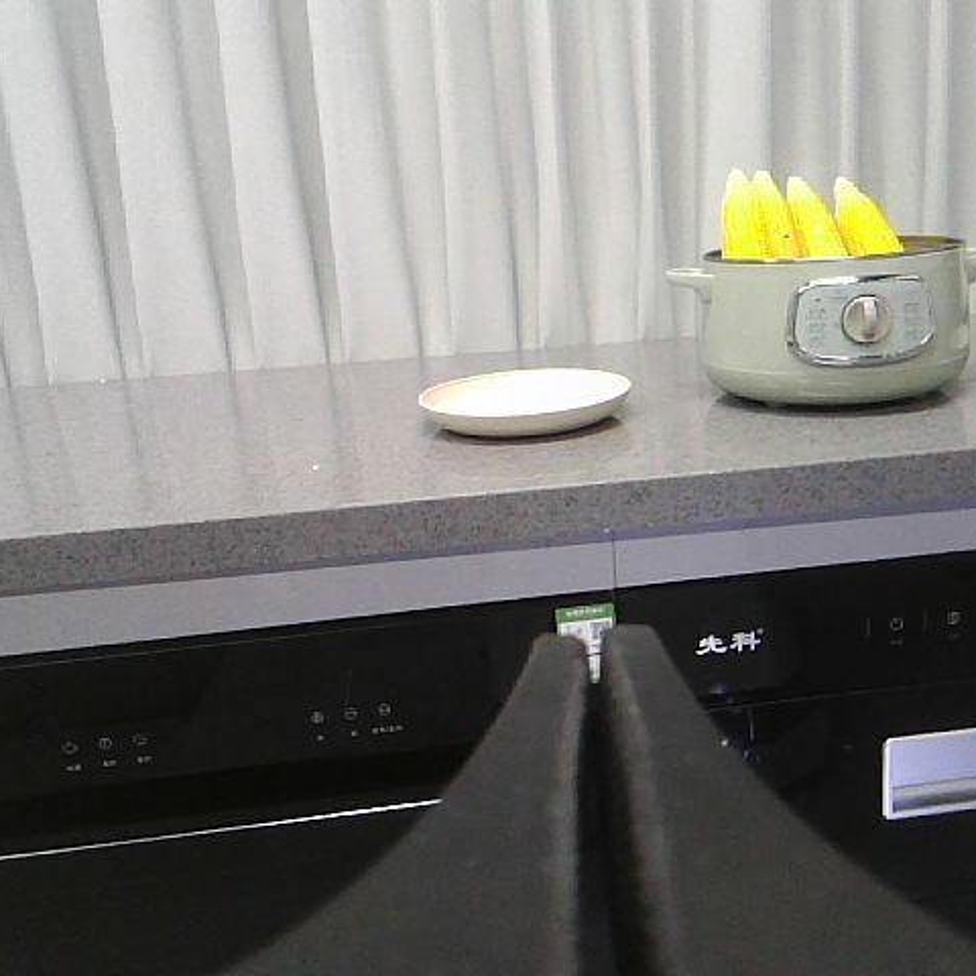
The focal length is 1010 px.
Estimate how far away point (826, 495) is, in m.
0.751
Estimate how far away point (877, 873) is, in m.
0.859
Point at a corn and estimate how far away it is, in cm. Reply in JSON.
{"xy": [867, 232], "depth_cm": 97.6}
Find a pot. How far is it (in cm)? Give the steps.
Location: (800, 330)
Endpoints: (702, 333), (968, 313)
Apparent size = √((968 − 702)² + (333 − 313)²) = 267 px
Actual size ≈ 22.8 cm
Depth = focal length × actual size ÷ apparent size = 1010 × 22.8 ÷ 267 = 86.2 cm
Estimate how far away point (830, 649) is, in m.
0.799
